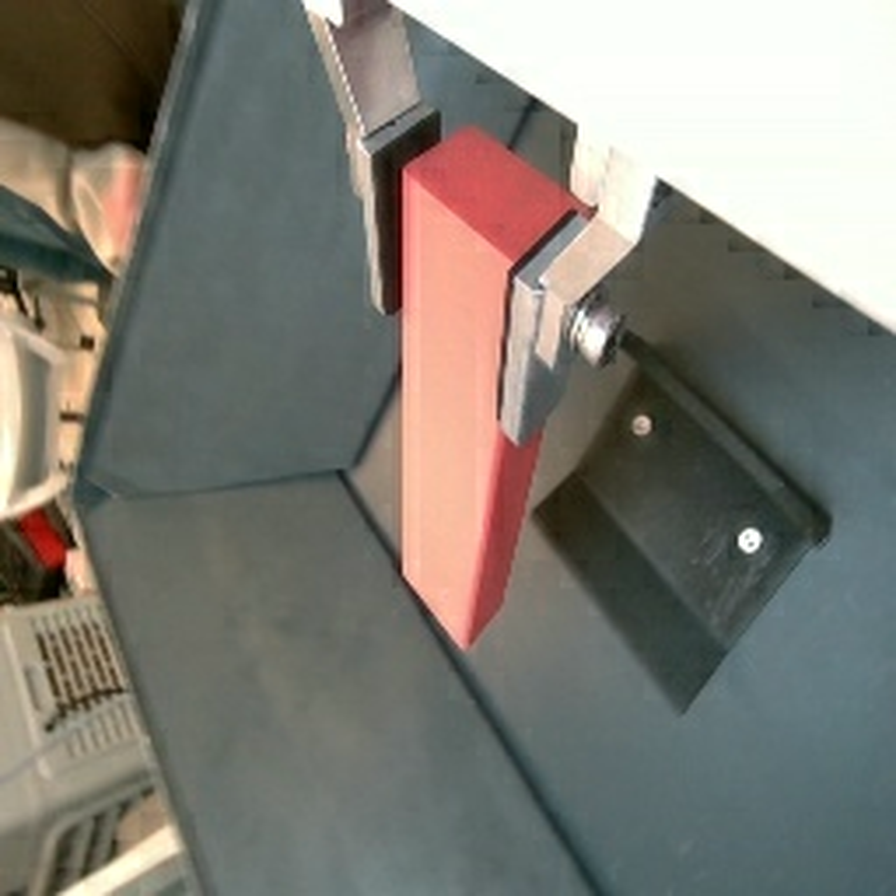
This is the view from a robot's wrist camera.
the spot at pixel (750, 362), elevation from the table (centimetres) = 0
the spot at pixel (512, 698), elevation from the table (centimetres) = 0
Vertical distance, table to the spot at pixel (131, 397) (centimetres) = 13
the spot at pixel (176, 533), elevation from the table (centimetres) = 10
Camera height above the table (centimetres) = 35
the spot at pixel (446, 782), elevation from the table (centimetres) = 4
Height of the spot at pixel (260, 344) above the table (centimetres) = 8
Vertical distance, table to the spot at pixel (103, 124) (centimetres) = 10
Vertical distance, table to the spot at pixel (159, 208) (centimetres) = 14
